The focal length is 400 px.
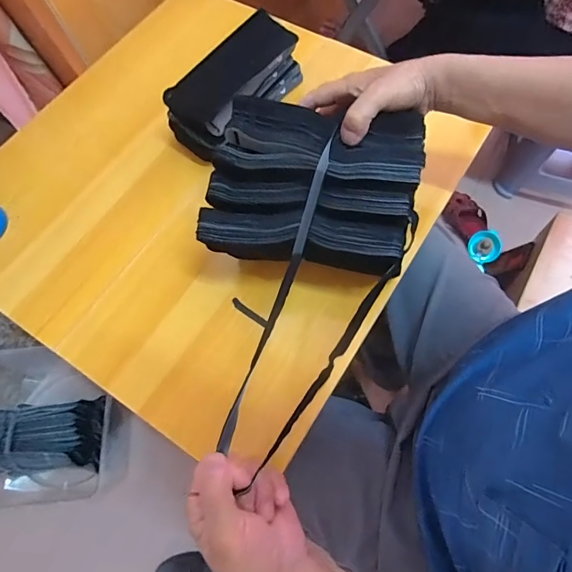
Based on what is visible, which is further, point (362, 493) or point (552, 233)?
point (552, 233)

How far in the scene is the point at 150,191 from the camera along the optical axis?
0.568 meters

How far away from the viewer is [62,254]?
0.548 metres

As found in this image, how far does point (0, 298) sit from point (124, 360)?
0.613 feet

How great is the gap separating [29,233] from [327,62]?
51.6 cm

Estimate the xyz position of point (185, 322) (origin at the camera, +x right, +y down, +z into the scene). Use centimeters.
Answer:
(-11.5, 4.2, 49.0)

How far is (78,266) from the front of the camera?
1.776 ft

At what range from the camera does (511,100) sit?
14.67 inches

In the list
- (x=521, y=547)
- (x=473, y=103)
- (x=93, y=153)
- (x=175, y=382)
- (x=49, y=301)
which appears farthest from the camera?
(x=93, y=153)

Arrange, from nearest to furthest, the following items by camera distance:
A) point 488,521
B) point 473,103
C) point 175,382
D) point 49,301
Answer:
point 488,521 < point 473,103 < point 175,382 < point 49,301

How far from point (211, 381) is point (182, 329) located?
0.238 feet

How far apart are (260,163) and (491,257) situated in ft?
1.838

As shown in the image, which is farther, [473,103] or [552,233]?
[552,233]

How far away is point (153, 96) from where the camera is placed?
623mm

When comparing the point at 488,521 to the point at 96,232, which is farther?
the point at 96,232

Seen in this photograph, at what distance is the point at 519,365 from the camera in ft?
1.006

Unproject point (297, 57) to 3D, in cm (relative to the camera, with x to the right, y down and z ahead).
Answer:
(2.2, -37.6, 66.7)

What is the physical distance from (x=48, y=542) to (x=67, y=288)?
0.697 meters

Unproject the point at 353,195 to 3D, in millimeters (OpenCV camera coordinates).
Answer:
(68, -89, 392)

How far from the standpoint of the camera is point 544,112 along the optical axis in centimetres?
36.2

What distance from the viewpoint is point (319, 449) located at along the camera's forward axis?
1.733 feet

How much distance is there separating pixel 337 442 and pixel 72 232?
17.42 inches

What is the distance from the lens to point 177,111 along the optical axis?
20.51 inches
